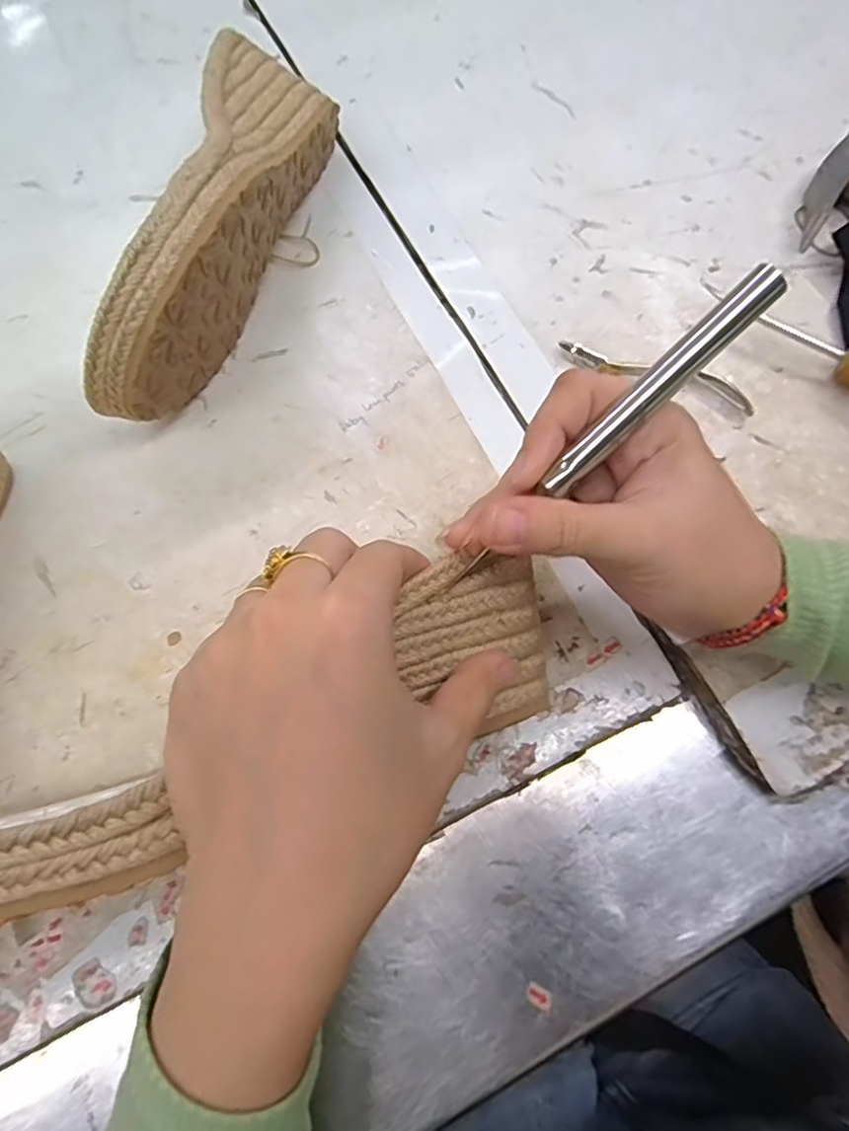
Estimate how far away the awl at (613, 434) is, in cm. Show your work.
Edge pixels: (454, 582), (780, 271)
True span ≈ 15.9 cm
Apparent span = √((780 - 454)² + (582 - 271)²) = 451 px
Focal length ≈ 610 px
Depth = focal length · true span / apparent span = 610 · 15.9 / 451 = 21.5 cm
